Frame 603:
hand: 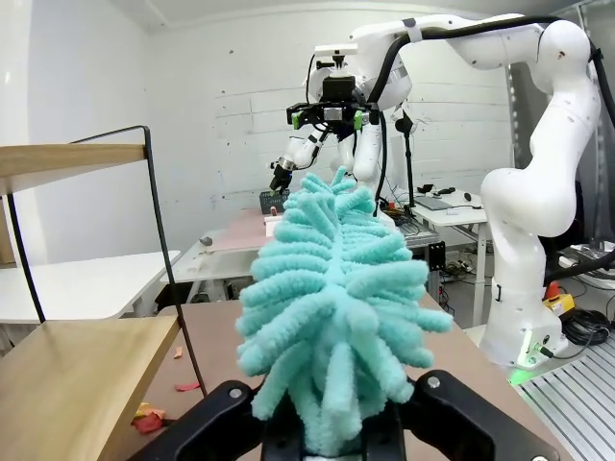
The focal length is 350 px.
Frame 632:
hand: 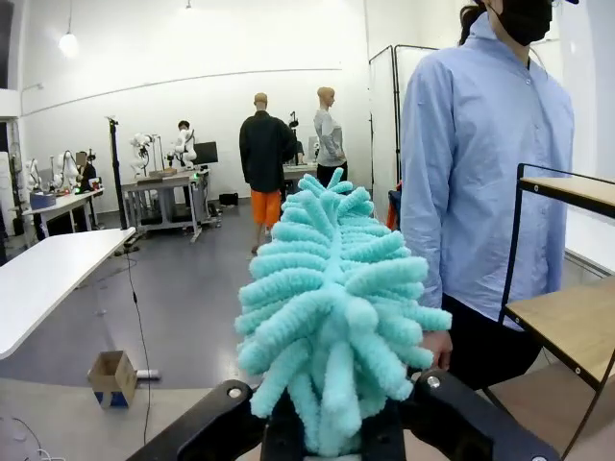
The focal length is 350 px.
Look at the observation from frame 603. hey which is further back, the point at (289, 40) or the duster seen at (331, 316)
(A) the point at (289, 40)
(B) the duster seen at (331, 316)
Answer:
A
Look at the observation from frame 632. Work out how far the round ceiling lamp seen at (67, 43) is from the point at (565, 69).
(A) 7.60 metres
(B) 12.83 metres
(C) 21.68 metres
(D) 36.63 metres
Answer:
A
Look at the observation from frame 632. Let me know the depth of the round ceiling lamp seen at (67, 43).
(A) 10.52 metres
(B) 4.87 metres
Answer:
B
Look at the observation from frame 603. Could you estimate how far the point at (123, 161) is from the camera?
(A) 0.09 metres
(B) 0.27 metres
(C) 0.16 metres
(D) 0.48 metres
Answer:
B
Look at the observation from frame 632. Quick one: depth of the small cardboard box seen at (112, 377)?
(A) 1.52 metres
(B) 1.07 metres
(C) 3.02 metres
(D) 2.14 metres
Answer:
A
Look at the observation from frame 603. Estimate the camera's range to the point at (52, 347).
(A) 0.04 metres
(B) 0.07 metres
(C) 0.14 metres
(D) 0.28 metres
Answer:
D
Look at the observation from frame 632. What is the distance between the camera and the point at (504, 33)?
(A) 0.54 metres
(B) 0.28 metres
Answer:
A
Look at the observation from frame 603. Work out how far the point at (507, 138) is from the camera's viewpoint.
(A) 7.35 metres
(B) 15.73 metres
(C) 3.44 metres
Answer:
C
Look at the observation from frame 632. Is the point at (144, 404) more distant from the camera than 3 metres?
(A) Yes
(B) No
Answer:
B
